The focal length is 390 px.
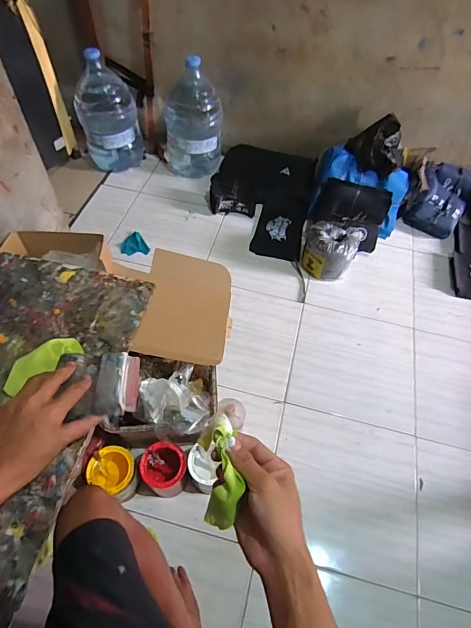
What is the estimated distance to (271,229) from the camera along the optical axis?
61.82 inches

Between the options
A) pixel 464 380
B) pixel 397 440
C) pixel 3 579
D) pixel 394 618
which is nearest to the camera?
pixel 3 579

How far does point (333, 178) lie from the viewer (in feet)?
4.90

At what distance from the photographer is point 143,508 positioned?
1.00 metres

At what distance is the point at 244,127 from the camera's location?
1.70 m

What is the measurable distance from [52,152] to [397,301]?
1502 millimetres

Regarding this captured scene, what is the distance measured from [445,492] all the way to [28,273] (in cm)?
122.2

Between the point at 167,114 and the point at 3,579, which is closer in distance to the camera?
the point at 3,579

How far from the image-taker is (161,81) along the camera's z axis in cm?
158.4

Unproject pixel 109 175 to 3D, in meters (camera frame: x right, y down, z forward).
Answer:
(-0.559, -0.610, 1.723)

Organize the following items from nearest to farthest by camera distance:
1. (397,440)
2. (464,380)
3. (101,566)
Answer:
1. (101,566)
2. (397,440)
3. (464,380)

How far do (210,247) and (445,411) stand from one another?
0.99 meters

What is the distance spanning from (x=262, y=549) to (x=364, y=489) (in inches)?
31.52

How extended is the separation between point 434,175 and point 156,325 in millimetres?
1278

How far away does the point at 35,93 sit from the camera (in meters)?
1.43

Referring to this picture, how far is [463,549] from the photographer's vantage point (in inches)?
39.16

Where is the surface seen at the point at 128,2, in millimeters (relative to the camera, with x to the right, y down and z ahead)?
(-387, -1124, 1406)

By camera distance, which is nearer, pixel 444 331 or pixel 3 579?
pixel 3 579

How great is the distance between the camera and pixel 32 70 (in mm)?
1383

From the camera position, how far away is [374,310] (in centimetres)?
140.1

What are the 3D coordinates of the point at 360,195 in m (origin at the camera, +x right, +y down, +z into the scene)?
(0.466, -0.441, 1.449)

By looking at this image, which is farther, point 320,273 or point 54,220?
point 320,273

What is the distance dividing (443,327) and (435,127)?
30.59 inches
